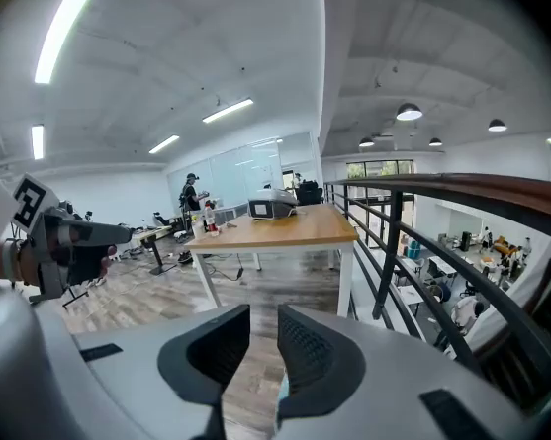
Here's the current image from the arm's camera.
<question>How far from the camera would you say the spot at 282,136 is? Give it in m.</question>
<answer>3.76</answer>
<question>How far back from the lens is the spot at 279,188? Give it in m.</question>
<answer>4.03</answer>
<question>Checking: how far is the spot at 227,101 from my camera right now? Give it in m.</question>
<answer>3.29</answer>
<question>Which of the spot at 336,246 and the spot at 205,183 is the camera farther from?</question>
<answer>spot at 205,183</answer>
<question>How far is the spot at 318,146 from the spot at 132,216? Give it in m.</question>
<answer>5.95</answer>
<question>So how far away from us is the spot at 318,146 in this picture? Give it in m.</question>
<answer>3.63</answer>
<question>How much distance lies between the spot at 282,136 and the spot at 205,183, point to point? Give it in m.</question>
<answer>2.79</answer>
